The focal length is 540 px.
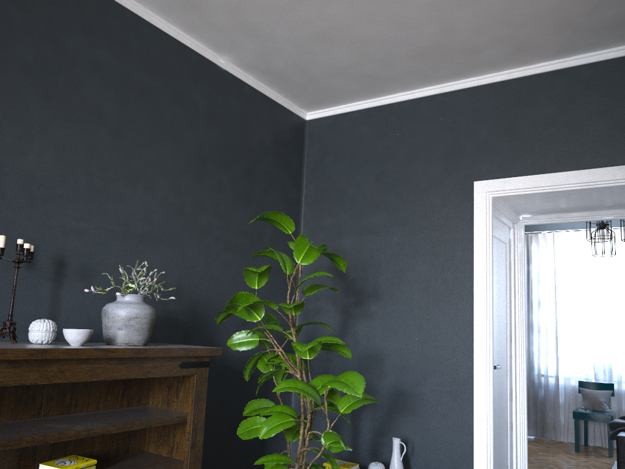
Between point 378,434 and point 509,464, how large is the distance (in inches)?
40.2

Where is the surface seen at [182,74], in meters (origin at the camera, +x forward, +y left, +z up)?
(3.25, 0.78, 1.01)

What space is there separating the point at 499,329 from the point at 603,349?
4062mm

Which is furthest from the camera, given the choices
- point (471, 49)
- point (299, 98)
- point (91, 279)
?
point (299, 98)

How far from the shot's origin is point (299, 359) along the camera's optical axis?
2.79 metres

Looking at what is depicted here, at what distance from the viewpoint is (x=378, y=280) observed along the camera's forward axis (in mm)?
3803

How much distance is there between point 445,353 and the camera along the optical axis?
11.4 feet

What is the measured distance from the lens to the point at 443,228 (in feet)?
11.8

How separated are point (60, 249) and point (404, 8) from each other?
2137 millimetres

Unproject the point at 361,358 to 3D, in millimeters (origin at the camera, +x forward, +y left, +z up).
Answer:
(3777, -343, -806)

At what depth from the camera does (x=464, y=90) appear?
368cm

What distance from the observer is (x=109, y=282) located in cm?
275

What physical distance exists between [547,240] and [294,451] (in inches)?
205

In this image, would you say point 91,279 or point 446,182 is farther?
point 446,182

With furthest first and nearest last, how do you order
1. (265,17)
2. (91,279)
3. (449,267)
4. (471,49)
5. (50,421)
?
(449,267) → (471,49) → (265,17) → (91,279) → (50,421)

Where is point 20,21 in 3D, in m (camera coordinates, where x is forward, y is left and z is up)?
(2.43, 1.31, 0.99)

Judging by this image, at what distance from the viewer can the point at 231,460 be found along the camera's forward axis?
345cm

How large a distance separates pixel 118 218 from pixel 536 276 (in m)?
6.30

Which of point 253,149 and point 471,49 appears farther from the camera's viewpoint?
point 253,149

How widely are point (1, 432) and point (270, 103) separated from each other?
2.74 meters

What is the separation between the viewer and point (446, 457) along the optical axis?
335cm

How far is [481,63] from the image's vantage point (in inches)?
135

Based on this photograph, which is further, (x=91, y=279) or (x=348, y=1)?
(x=348, y=1)
